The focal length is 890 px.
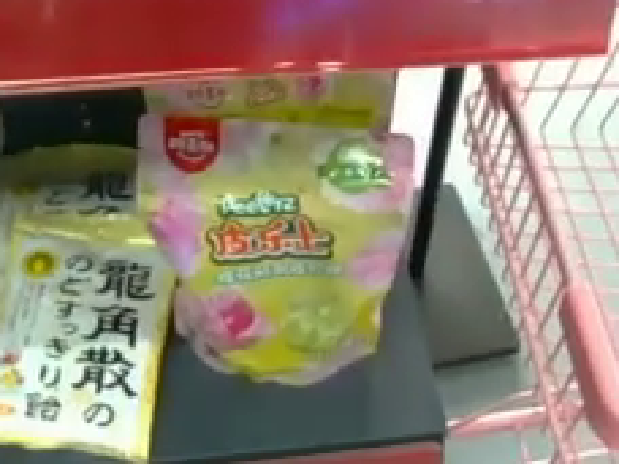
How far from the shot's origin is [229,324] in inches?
23.52

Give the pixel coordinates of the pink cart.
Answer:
(571, 256)

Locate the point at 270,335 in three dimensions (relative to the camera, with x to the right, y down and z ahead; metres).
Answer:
(-0.027, 0.068, 0.602)

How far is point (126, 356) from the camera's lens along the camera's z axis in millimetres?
622

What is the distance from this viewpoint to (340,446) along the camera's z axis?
0.610 meters

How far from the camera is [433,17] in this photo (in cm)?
36.0

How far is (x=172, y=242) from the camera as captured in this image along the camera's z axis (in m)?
0.556

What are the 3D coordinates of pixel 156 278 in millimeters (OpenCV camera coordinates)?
(-114, 34, 661)

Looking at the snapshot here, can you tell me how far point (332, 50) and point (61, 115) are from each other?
17.38 inches

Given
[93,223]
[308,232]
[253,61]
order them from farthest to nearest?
[93,223] → [308,232] → [253,61]

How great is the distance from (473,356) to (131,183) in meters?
0.660

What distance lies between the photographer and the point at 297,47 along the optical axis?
1.193ft

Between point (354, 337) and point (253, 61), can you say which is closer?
point (253, 61)

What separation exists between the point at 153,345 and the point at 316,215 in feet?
0.568

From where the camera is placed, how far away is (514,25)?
14.49 inches

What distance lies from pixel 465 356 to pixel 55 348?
0.718 metres

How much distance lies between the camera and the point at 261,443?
0.606m

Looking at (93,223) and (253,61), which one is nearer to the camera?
(253,61)
